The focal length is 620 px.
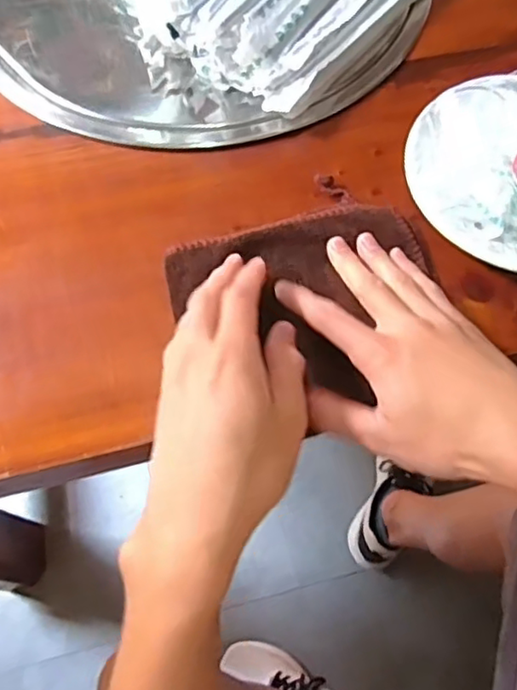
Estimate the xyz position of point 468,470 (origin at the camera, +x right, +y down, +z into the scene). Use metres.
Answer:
(0.104, 0.061, 0.293)

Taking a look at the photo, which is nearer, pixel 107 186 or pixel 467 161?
pixel 467 161

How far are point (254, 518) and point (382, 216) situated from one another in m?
0.21

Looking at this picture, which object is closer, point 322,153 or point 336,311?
point 336,311

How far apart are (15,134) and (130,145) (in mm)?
83

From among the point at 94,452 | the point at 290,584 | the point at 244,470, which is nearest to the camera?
the point at 244,470

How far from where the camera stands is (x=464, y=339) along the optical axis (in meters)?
0.32

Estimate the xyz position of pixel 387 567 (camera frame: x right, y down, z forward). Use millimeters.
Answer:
(208, 352, 969)

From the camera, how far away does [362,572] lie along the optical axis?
3.205ft

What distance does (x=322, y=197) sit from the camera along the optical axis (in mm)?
417

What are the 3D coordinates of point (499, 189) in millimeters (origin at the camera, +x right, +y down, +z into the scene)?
(153, -99, 373)

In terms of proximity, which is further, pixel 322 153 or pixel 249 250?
pixel 322 153

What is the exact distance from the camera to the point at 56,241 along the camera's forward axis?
419 mm

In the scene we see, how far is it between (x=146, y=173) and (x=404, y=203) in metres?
0.18

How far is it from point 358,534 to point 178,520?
0.74 metres

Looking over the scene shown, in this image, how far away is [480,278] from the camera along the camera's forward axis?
38.7 centimetres

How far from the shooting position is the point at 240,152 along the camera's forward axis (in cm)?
44.6

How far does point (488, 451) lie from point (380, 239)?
0.16 metres

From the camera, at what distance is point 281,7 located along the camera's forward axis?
43.7 centimetres

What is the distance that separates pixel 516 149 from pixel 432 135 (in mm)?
56

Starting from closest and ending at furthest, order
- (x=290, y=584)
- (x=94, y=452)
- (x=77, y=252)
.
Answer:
(x=94, y=452), (x=77, y=252), (x=290, y=584)

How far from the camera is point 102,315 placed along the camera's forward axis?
0.40 meters

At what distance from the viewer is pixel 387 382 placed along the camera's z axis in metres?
0.32
